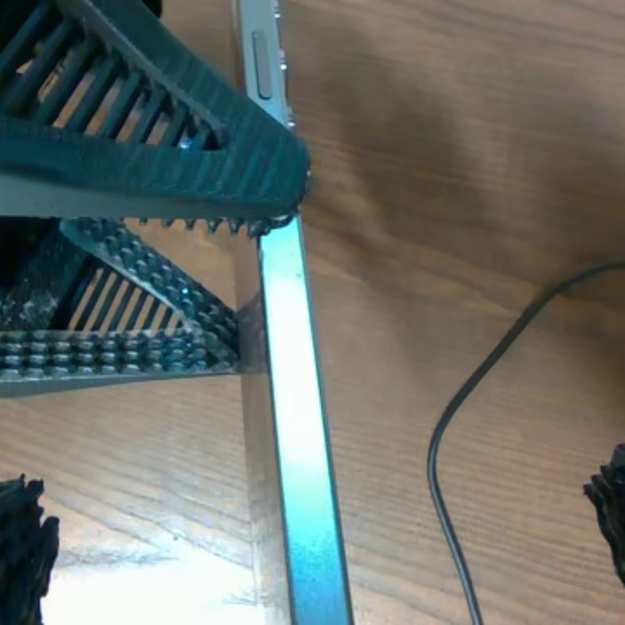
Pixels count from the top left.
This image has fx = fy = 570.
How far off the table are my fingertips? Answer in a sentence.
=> The drop is 23.4 cm.
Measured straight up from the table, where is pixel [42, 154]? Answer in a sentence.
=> Its height is 26.5 cm.
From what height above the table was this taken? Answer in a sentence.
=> The camera is at 33.4 cm.
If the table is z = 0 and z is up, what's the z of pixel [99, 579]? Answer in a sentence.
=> Its height is 0.0 cm.
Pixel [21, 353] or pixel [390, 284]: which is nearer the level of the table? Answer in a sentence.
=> It's pixel [390, 284].
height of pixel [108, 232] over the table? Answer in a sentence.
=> It's 17.0 cm up.
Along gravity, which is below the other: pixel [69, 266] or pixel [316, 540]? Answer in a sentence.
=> Pixel [69, 266] is lower.
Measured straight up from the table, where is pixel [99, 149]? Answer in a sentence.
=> Its height is 26.2 cm.
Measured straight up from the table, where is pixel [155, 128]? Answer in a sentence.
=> It's 25.3 cm up.
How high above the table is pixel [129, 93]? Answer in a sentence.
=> Its height is 25.6 cm.
